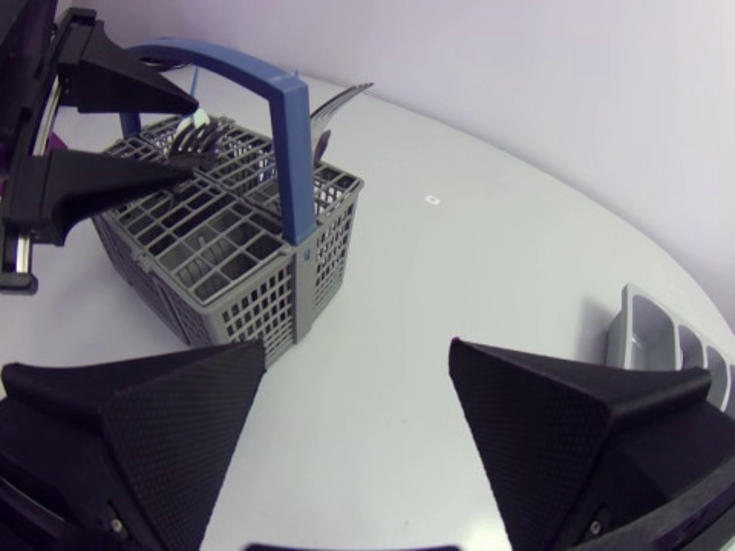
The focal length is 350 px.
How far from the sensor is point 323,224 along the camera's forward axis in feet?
0.70

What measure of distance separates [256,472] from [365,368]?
0.399ft

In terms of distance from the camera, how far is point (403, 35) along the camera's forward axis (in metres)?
0.57

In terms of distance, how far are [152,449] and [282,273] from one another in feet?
0.53

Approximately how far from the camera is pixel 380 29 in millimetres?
580

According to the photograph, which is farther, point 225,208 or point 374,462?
point 374,462

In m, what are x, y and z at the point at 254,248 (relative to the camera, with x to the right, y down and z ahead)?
(-0.064, -0.015, 0.191)

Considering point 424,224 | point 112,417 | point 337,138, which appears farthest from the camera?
point 337,138

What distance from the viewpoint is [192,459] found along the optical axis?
61mm

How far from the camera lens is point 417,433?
0.814 ft

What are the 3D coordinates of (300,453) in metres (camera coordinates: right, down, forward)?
(-0.047, 0.130, 0.225)

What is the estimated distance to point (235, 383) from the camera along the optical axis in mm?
85

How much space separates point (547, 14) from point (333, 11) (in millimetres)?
451

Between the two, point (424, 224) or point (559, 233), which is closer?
point (424, 224)

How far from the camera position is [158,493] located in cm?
4.8

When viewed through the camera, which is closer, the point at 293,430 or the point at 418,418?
the point at 293,430

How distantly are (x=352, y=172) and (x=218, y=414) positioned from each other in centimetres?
42.9

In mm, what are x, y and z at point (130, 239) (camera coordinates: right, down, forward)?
(-146, -21, 179)

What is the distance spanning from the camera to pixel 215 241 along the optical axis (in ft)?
0.61

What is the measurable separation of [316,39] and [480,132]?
43.3 centimetres

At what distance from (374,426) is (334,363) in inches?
2.43

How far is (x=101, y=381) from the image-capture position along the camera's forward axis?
0.05m

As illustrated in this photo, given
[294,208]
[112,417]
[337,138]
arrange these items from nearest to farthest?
[112,417], [294,208], [337,138]
